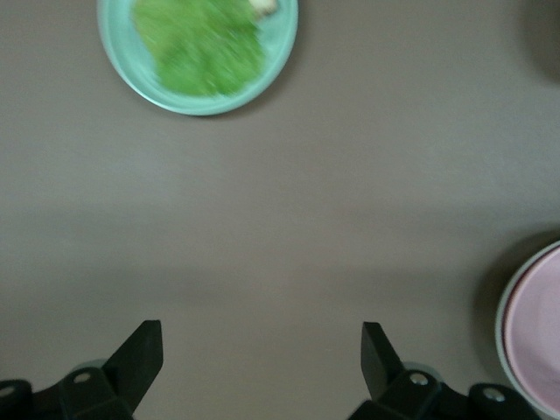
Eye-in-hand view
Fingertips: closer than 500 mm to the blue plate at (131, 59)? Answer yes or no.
Yes
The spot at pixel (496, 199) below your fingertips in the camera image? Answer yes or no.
No
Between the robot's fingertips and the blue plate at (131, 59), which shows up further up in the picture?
The blue plate at (131, 59)
